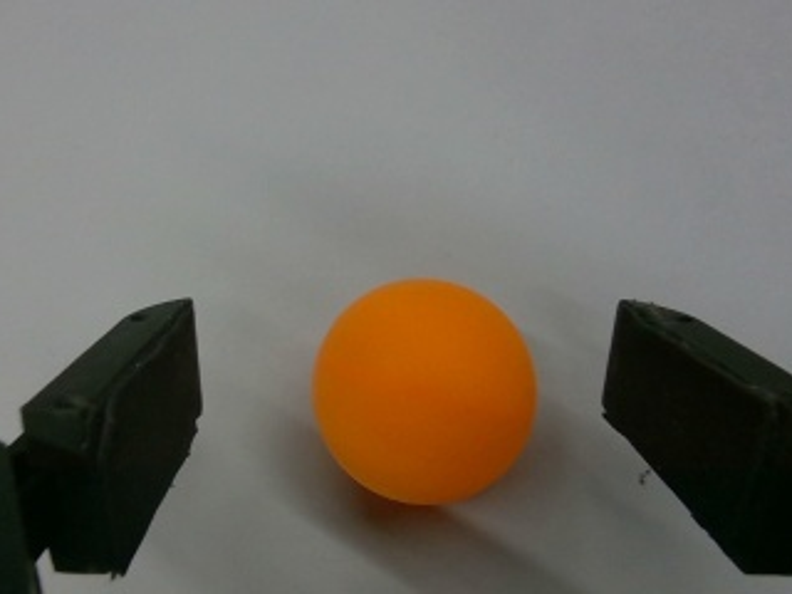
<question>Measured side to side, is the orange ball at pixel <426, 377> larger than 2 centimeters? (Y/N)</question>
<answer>Y.</answer>
